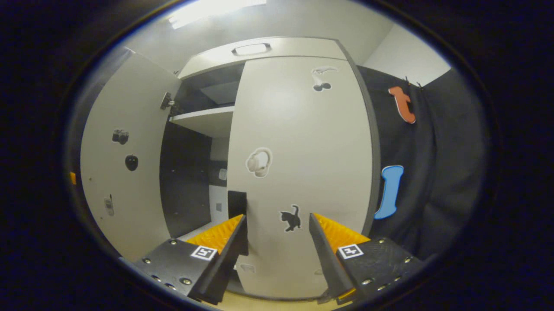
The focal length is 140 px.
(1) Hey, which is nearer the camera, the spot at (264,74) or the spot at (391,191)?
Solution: The spot at (264,74)
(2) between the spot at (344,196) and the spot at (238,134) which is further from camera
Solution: The spot at (238,134)
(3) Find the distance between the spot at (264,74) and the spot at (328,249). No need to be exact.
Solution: 324 mm
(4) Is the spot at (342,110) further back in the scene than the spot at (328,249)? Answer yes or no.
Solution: Yes
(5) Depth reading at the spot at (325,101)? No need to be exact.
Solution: 216 mm
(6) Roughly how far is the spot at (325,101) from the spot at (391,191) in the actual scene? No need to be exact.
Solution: 606 mm
